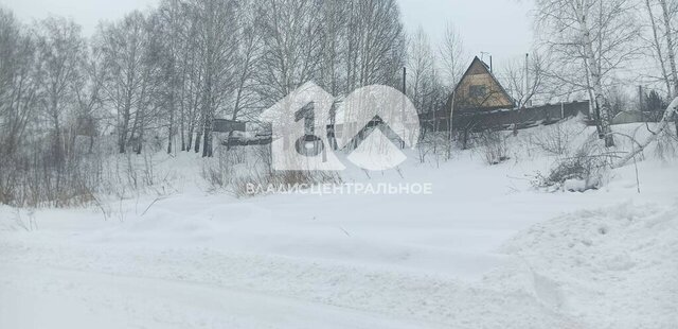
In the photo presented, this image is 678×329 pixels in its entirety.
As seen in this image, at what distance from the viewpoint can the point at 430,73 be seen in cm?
3167

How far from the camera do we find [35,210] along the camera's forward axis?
9188mm

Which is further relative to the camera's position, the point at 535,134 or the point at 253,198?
the point at 535,134

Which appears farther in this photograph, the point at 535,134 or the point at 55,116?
the point at 55,116

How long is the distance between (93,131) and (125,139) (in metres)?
7.16

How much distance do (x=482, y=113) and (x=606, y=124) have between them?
7.68 m

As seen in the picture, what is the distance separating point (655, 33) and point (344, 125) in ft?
42.1

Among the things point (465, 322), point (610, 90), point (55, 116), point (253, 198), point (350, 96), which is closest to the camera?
point (465, 322)

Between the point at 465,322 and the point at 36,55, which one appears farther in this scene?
the point at 36,55

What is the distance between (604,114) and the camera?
1658 cm

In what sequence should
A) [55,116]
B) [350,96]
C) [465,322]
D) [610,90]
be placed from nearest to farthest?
[465,322]
[610,90]
[350,96]
[55,116]

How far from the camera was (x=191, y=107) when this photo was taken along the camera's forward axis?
29.2 m

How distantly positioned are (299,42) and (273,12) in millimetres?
1877

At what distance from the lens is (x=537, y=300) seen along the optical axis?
11.7ft

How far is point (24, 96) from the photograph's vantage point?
90.5 ft

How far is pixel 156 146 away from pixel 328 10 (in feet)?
55.0

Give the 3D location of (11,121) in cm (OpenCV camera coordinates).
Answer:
(-1534, -201, 2336)

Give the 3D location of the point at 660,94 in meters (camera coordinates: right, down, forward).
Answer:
(10.90, -2.35, 16.92)

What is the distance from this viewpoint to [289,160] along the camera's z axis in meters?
13.4

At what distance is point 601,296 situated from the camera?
3.68 meters

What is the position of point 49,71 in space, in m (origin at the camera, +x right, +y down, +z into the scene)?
(-17.95, -5.74, 30.94)

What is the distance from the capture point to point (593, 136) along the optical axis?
1359 cm

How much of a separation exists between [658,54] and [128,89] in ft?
90.5
